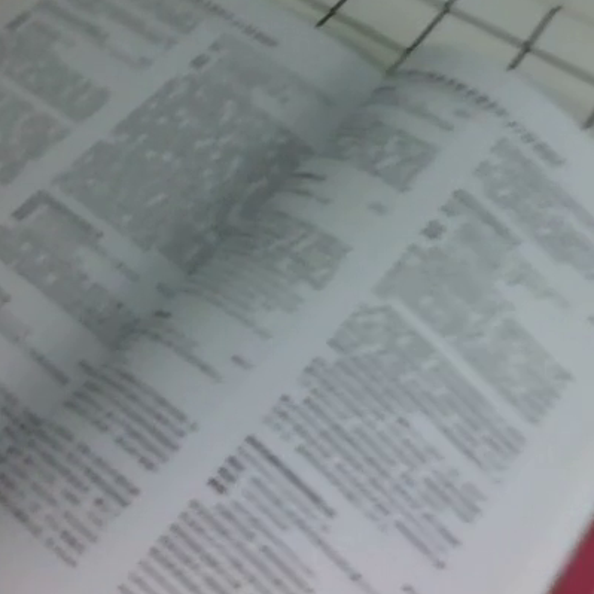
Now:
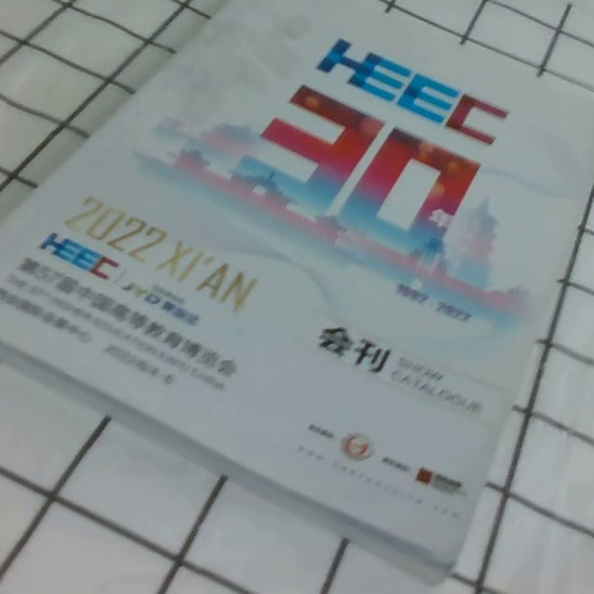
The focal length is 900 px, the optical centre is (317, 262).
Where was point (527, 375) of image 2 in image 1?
out of view
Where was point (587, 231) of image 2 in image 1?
out of view
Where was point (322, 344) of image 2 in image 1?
out of view
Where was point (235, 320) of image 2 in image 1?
out of view
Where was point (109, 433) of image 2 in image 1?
out of view
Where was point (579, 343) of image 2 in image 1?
out of view
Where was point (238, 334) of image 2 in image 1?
out of view
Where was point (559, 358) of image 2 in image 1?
out of view
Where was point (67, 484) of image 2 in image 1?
out of view
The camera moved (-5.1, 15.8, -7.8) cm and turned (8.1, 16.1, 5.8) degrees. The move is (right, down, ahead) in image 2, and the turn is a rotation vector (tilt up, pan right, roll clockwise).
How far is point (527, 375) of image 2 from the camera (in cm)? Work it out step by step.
Same point in image 1: out of view, so can't triangulate
Depth by eye ≈ 38.9 cm
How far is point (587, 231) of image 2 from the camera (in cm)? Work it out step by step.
Same point in image 1: out of view, so can't triangulate
Depth by eye ≈ 45.7 cm
